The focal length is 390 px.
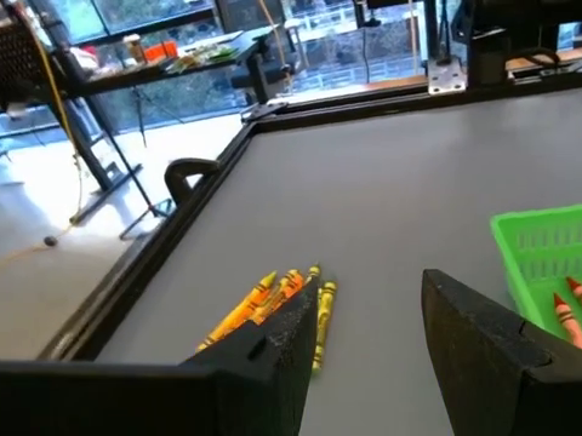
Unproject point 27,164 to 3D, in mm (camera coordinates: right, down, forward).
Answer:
(-2317, -476, 3653)

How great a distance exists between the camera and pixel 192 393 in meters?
0.036

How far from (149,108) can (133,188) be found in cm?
113.6

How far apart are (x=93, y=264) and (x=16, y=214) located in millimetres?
1308

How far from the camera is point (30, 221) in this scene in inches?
111.16

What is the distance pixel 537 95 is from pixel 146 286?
534 millimetres

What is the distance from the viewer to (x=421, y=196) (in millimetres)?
386

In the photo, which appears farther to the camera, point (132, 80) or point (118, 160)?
point (118, 160)

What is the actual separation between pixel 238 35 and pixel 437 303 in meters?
2.513

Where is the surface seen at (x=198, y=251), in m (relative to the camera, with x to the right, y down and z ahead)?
(-0.095, 0.035, 0.415)

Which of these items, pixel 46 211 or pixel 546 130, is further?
pixel 46 211

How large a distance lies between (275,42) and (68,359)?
226.8cm

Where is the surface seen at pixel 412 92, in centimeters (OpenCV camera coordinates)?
(18.9, -19.5, 59.5)

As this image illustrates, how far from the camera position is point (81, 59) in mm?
2121

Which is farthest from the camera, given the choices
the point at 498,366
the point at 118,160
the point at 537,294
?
the point at 118,160

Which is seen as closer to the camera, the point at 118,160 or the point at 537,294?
the point at 537,294

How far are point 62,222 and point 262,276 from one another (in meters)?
2.733

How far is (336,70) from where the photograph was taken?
323.7 centimetres

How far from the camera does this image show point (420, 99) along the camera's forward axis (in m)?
0.555

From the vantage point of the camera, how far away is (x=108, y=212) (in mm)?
2607

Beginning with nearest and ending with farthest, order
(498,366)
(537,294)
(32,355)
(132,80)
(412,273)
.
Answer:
(498,366)
(537,294)
(412,273)
(32,355)
(132,80)

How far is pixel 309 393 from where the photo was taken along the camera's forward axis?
247 mm

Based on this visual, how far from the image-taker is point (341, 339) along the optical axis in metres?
0.273
